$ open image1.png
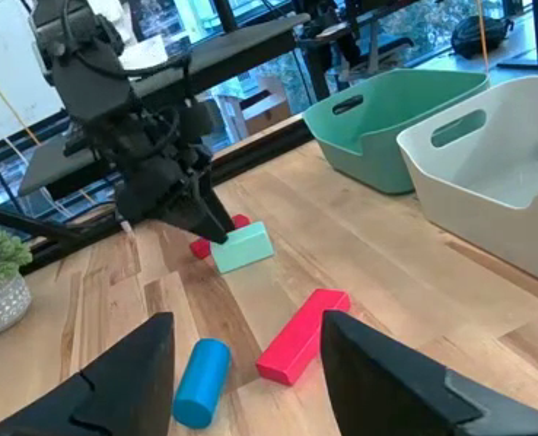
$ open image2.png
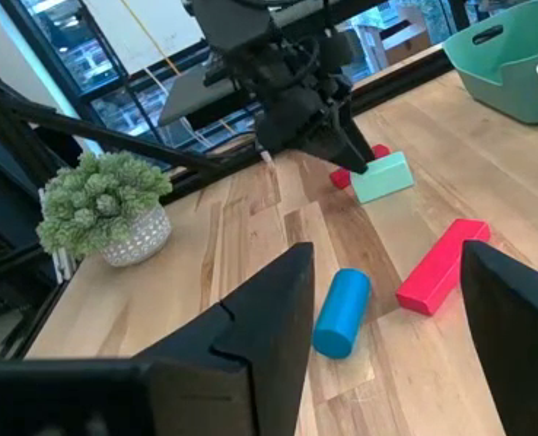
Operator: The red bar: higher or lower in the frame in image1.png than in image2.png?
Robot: lower
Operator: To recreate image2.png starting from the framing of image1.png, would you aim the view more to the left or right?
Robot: left
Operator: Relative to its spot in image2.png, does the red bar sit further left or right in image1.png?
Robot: left
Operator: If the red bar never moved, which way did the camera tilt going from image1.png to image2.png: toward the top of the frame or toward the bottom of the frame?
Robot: toward the bottom of the frame
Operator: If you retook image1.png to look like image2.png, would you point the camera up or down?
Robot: down
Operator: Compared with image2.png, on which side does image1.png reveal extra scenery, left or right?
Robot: right
